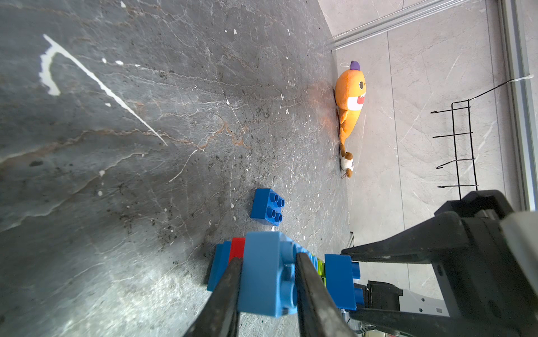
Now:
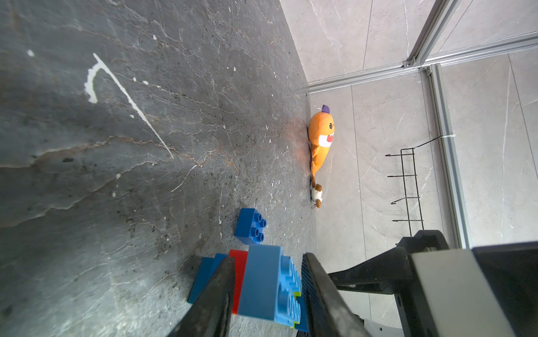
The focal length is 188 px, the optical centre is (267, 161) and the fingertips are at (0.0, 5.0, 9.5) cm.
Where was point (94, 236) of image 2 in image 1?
[84, 238]
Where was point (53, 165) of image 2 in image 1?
[20, 171]
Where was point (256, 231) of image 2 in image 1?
[273, 212]
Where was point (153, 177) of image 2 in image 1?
[146, 169]
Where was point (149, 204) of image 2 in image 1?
[144, 198]
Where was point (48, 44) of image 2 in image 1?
out of view
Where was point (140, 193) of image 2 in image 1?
[132, 188]
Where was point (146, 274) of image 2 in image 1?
[152, 267]
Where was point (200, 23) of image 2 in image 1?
out of view
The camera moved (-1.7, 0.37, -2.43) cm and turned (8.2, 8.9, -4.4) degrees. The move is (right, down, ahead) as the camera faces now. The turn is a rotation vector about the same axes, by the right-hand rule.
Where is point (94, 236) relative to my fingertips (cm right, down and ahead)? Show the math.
In image 1: (84, 238)
Lens distortion: small
Corrected for the turn = (84, 238) rotated by (-8.2, -8.9, 4.4) degrees = (-12, 272)
Shift in x = -12 - 94 = -106 px
Pixels from centre = -12 - 267 = -279 px
Depth = (focal length * move right - pixels from centre * move ahead) / shift = (188 * (-1.7) - (-279) * (-2.43)) / (-106) = (-319.6 - 677.97) / (-106) = -997.57 / (-106) = 9.4 cm
Right of the camera ≈ -8.7 cm
Down from the camera ≈ 3.5 cm
From the fingertips = (right, down, depth) - fingertips = (-8.7, 3.5, 9.4) - (0.0, 5.0, 9.5) = (-8.7, -1.5, -0.1) cm
Is that point where the fingertips would close? no
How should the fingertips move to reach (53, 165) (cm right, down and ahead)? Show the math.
In image 1: (20, 171)
Lens distortion: small
Corrected for the turn = (20, 171) rotated by (-8.2, -8.9, 4.4) degrees = (-87, 179)
Shift in x = -87 - 53 = -140 px
Pixels from centre = -87 - 267 = -354 px
Depth = (focal length * move right - pixels from centre * move ahead) / shift = (188 * (-1.7) - (-354) * (-2.43)) / (-140) = (-319.6 - 860.22) / (-140) = -1179.82 / (-140) = 8.4 cm
Right of the camera = (x - centre x) * depth / focal length = (53 - 267) * 8.4 / 188 = -9.6 cm
Down from the camera = (y - centre y) * depth / focal length = (165 - 161) * 8.4 / 188 = 0.2 cm
From the fingertips = (right, down, depth) - fingertips = (-9.6, 0.2, 8.4) - (0.0, 5.0, 9.5) = (-9.6, -4.8, -1.1) cm
Is that point where the fingertips would close? no
